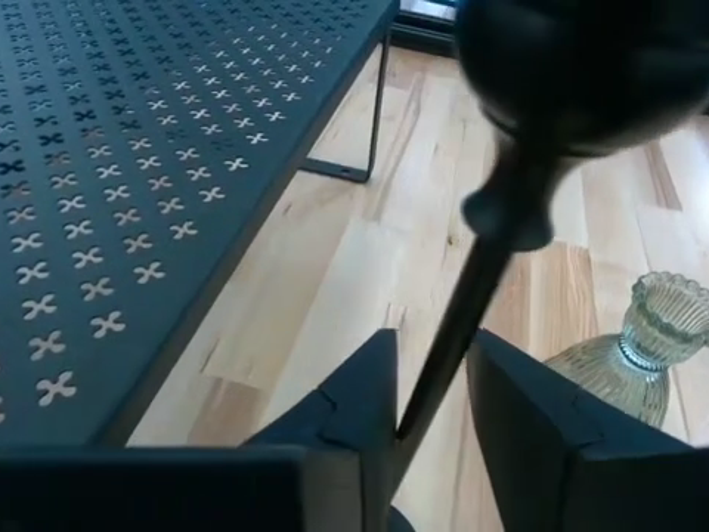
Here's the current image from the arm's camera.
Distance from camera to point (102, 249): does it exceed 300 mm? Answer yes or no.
No
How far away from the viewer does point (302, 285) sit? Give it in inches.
12.3 in, roughly.
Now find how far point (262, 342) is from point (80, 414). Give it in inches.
Somewhere around 7.3 in.
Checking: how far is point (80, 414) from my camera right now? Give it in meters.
Its depth is about 0.094 m.
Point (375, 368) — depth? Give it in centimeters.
Maybe 8.3 cm.
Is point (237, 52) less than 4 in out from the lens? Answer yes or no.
No
